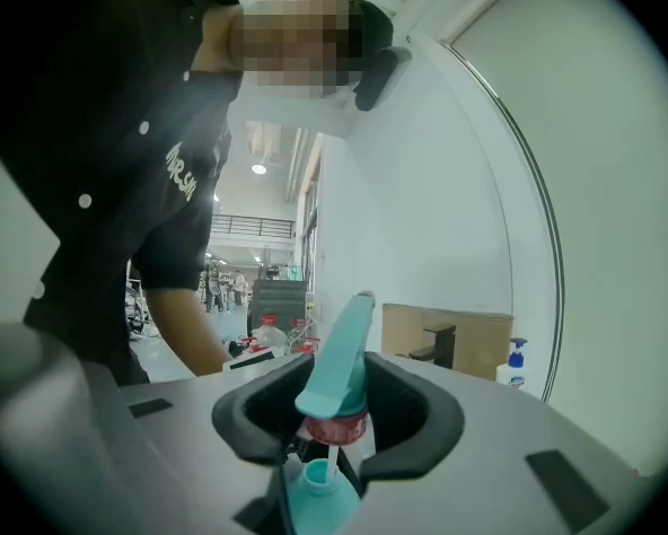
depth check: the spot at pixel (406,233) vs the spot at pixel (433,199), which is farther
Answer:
the spot at pixel (406,233)
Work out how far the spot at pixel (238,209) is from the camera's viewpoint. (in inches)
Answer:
168.1 inches
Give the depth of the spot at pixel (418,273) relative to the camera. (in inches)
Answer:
26.0 inches
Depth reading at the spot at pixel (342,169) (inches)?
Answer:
56.4 inches
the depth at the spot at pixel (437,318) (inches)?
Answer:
20.3 inches
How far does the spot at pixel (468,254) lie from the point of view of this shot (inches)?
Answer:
17.9 inches
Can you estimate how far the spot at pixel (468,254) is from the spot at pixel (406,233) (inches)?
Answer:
12.3 inches
